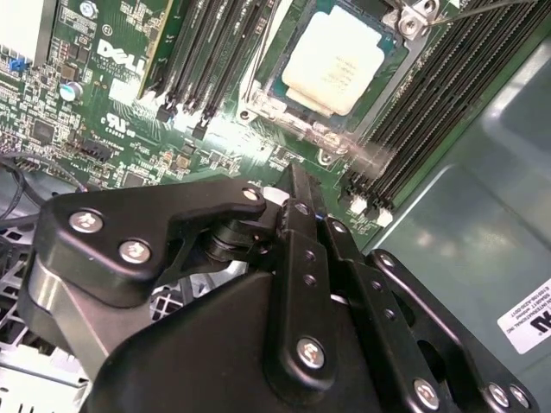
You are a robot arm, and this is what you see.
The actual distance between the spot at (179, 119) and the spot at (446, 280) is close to sixteen centimetres.
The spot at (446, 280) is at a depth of seventeen centimetres.
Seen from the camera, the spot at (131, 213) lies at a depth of eight centimetres.
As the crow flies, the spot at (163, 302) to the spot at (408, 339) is twenty-two centimetres.
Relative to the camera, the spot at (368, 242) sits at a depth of twenty-five centimetres.
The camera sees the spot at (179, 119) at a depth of eighteen centimetres.
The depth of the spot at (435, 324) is ten centimetres.
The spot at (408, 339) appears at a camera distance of eight centimetres.
